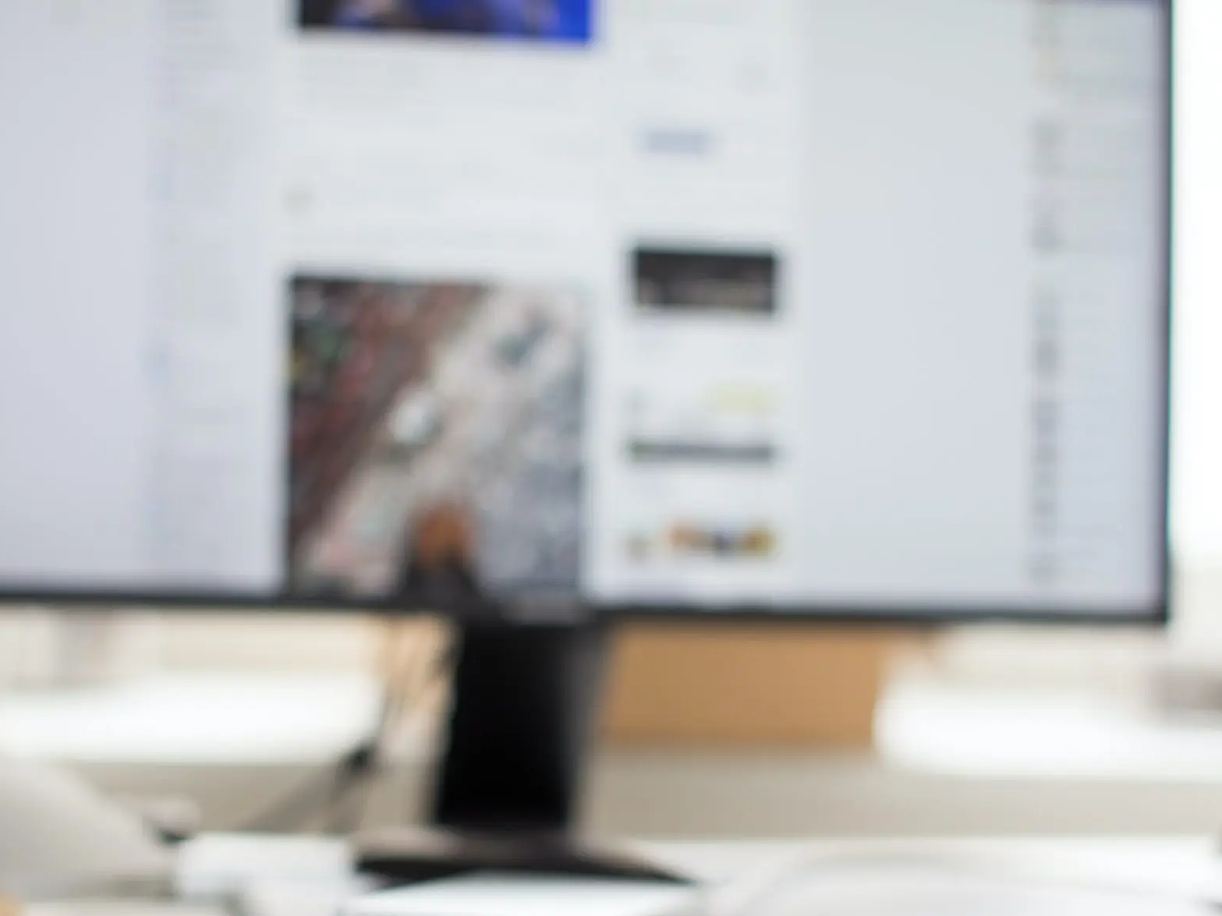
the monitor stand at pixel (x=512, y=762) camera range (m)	1.138
